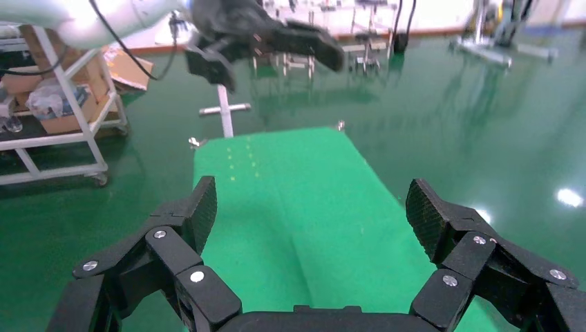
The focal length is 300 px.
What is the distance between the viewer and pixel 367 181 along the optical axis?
969mm

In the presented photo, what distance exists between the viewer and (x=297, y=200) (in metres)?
0.910

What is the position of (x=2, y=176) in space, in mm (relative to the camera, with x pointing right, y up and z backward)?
(-1850, -42, -1889)

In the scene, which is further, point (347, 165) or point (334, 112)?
point (334, 112)

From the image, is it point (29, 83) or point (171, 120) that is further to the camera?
point (171, 120)

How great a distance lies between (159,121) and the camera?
268.6 centimetres

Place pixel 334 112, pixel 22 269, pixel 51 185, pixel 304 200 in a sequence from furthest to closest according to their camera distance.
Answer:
pixel 334 112, pixel 51 185, pixel 22 269, pixel 304 200

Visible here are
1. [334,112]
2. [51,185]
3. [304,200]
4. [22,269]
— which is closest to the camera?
[304,200]

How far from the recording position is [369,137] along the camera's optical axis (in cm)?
264.6

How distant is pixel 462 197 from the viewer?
2000 millimetres

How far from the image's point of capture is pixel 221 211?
883 mm

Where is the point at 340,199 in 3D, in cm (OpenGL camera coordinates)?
(13.5, -9.0, -90.2)

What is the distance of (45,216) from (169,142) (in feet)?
3.037

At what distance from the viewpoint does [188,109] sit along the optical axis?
2.843 m

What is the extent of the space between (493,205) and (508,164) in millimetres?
534

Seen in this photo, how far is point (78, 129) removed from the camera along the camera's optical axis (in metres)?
1.766

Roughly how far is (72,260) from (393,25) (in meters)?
4.685

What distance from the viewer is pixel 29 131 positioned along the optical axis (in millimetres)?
1759

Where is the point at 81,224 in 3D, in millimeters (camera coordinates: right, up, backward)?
(-1218, -314, -1707)

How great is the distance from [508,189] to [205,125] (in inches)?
92.29

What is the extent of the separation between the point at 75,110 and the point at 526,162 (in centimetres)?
303.6

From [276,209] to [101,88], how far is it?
190.3 centimetres

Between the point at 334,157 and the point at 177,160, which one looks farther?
the point at 177,160
